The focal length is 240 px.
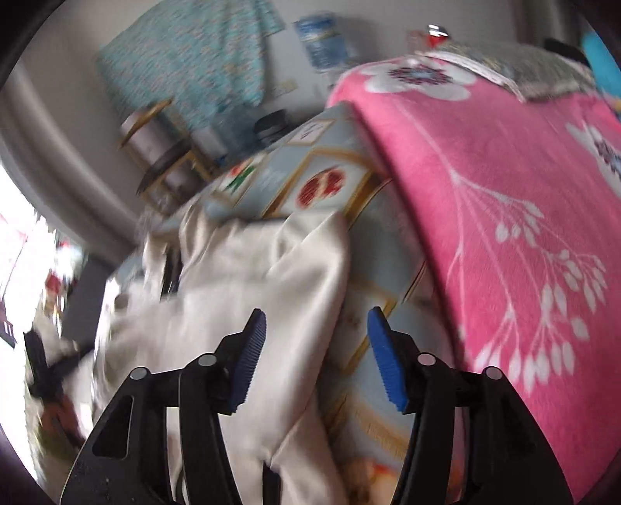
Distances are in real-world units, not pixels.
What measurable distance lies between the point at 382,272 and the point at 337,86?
0.503 metres

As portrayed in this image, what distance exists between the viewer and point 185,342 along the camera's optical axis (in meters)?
0.220

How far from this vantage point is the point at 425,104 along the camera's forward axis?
283 millimetres

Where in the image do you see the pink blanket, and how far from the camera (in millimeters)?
[505,194], 165 millimeters

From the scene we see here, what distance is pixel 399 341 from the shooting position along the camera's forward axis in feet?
0.284

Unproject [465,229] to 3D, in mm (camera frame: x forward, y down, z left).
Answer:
(182, -22, -131)

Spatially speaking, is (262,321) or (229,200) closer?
(262,321)

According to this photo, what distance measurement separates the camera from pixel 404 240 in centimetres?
20.2

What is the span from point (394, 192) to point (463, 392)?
221 millimetres

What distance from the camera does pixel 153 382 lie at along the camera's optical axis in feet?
0.203

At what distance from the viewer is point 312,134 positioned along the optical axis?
1.198 ft

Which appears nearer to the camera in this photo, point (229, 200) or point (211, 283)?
point (211, 283)

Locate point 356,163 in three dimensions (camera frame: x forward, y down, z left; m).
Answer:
(0.279, -0.113, -0.048)

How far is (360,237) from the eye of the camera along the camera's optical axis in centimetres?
21.3

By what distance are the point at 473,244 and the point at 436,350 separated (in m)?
0.096

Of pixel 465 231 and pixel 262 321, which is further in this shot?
pixel 465 231

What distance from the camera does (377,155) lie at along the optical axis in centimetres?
29.1

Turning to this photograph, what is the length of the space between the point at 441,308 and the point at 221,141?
5.683 ft
